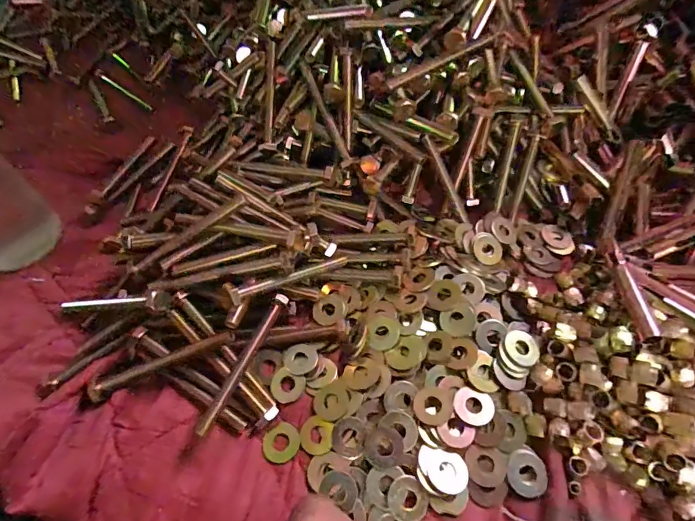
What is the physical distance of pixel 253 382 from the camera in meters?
0.284

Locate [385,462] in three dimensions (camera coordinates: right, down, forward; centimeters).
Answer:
(2.3, 12.5, 25.8)

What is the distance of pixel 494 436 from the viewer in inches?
10.38

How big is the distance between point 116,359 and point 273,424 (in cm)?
12.1

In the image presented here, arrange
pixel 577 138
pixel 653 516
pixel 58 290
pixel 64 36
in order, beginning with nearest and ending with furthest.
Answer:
pixel 653 516 → pixel 58 290 → pixel 577 138 → pixel 64 36

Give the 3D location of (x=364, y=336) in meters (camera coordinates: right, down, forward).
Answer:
(0.012, 0.054, 0.295)

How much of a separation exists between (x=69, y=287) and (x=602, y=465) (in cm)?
39.8

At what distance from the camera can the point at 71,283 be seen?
33.1 centimetres

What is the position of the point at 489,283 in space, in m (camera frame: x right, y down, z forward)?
(0.105, 0.017, 0.315)

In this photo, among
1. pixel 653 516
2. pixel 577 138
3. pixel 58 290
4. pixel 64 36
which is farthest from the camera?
pixel 64 36

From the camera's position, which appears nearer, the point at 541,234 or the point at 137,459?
the point at 137,459

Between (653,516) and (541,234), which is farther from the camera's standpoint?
(541,234)

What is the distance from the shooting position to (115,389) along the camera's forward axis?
0.279 m

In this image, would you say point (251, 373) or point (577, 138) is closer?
point (251, 373)

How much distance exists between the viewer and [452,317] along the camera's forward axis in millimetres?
300

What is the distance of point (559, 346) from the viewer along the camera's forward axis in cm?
27.9

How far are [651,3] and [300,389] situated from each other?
0.431 metres

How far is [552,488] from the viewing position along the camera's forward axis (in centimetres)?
25.3

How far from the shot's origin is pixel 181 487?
0.253 metres

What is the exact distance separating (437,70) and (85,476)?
1.265 feet

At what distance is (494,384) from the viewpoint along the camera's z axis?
27.5 centimetres

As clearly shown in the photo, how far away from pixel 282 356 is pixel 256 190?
0.433ft

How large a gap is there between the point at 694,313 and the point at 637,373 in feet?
0.188
